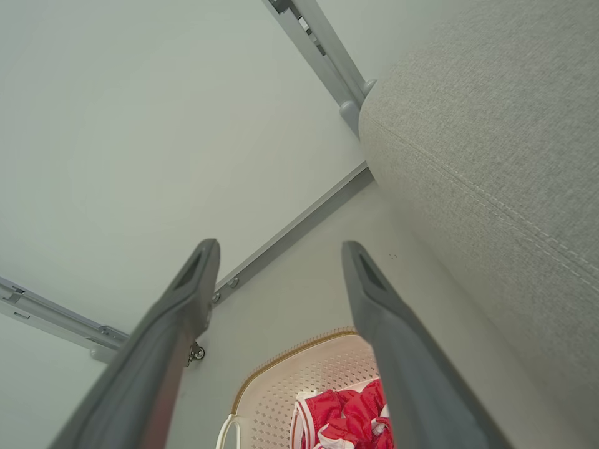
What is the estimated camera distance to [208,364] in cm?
84.7

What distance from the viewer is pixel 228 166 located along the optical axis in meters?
0.736

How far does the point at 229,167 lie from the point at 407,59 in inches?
18.11

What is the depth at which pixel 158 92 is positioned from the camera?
61.4cm

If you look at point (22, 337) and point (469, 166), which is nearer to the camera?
point (469, 166)

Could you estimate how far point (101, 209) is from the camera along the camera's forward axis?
0.713 metres

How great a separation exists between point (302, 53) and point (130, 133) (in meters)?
0.412

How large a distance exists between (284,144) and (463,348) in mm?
541

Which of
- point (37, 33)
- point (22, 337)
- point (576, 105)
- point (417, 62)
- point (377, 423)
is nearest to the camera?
point (576, 105)

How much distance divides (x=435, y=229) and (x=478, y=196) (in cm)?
7.6

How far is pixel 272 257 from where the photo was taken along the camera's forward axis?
95.5cm

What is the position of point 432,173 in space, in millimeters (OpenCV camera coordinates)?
(125, -49, 303)

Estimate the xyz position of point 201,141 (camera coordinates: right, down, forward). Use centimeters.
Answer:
(-22.6, -19.2, 68.8)

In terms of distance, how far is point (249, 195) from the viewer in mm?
790

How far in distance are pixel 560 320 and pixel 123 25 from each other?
0.743 m

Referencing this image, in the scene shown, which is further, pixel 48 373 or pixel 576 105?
pixel 48 373

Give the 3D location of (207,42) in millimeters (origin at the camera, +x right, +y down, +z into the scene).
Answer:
(-183, -365, 590)

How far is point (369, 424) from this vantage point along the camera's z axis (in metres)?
0.427

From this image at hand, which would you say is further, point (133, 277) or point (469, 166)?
point (133, 277)

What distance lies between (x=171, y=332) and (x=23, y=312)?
941 mm

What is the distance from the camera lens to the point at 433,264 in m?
0.606

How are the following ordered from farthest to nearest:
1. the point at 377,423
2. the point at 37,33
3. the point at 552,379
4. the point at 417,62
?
the point at 37,33 → the point at 377,423 → the point at 417,62 → the point at 552,379

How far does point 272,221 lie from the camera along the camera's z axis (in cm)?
84.9
